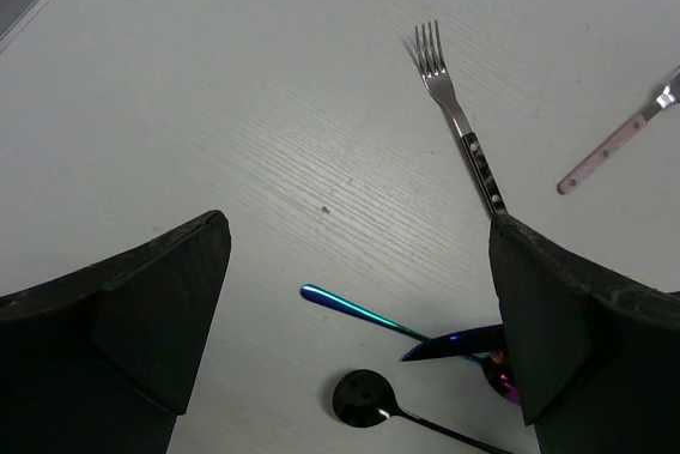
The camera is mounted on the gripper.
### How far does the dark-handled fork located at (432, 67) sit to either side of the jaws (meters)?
right: 0.054 m

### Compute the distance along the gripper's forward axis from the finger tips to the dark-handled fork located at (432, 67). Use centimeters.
24.4 cm

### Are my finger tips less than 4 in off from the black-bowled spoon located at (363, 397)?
no

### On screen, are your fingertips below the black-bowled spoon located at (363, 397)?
no

